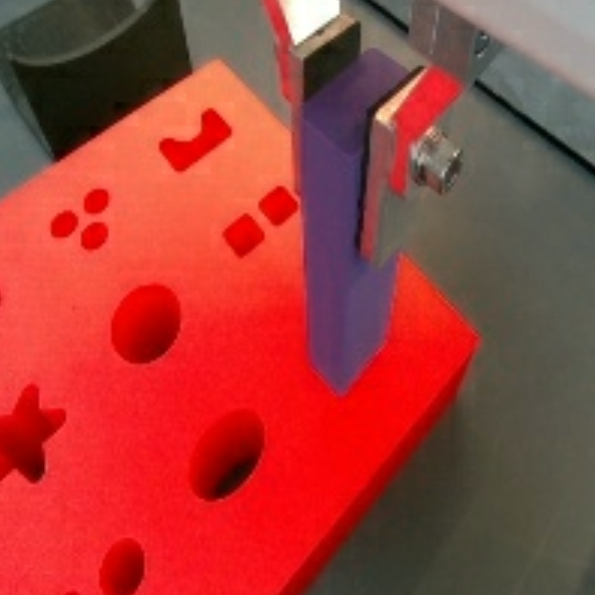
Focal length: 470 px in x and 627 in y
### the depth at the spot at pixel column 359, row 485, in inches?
The spot at pixel column 359, row 485 is at a depth of 8.0 in.

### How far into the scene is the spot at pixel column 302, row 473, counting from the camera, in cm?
The camera is separated from the spot at pixel column 302, row 473 by 20.5 cm.

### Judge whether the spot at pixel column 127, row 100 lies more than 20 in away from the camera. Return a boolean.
false

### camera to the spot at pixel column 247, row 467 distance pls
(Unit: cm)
The spot at pixel column 247, row 467 appears at a camera distance of 24.9 cm.

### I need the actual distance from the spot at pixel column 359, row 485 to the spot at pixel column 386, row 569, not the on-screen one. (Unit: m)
distance from the spot at pixel column 359, row 485 to the spot at pixel column 386, row 569 is roughly 0.054 m

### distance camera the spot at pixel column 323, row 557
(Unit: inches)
In this image, the depth of the spot at pixel column 323, row 557 is roughly 8.6 in.

